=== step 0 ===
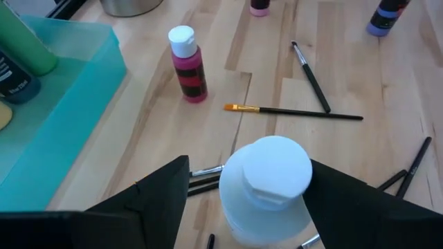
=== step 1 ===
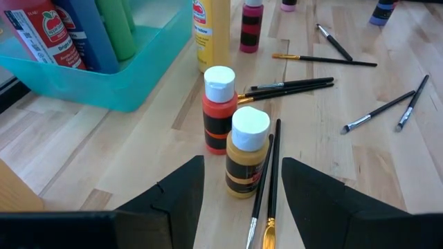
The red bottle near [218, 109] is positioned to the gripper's left.
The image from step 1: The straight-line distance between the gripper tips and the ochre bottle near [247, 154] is 2.6 inches.
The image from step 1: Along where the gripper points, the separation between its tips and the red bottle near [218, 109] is 4.1 inches.
